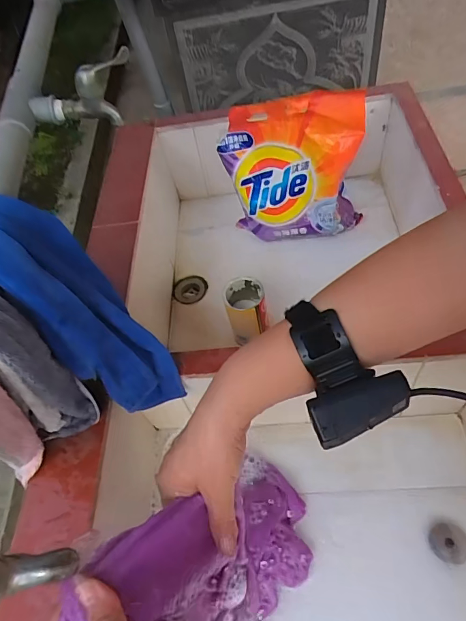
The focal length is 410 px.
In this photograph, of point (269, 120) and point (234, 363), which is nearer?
point (234, 363)

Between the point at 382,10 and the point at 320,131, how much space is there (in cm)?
34.4

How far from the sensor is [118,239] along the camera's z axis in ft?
2.224

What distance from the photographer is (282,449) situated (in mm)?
605

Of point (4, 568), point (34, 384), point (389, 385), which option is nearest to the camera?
point (4, 568)

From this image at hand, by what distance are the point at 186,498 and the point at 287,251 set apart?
587mm

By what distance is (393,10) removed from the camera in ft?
2.549

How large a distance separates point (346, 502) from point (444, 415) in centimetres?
19.1

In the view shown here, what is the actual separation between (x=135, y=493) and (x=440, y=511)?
40.8cm

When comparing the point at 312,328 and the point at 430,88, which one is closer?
the point at 312,328

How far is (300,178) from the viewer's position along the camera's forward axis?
729mm

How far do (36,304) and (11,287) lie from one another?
0.94 inches

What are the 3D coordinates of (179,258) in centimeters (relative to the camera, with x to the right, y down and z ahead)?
(-11.1, -10.8, 86.0)

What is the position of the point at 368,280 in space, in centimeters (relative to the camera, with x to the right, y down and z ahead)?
(9.5, -2.1, 29.2)

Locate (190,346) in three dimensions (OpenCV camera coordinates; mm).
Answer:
(-76, 64, 737)

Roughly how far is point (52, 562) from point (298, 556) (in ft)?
1.190

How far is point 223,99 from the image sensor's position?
87.8 cm

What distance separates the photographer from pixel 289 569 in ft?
1.645

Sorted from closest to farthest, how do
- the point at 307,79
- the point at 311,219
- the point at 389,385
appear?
the point at 389,385
the point at 311,219
the point at 307,79

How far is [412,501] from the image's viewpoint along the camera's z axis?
54.5cm

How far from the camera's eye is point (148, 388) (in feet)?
1.631

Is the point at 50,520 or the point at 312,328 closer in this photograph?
the point at 312,328

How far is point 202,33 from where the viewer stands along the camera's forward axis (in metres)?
0.797
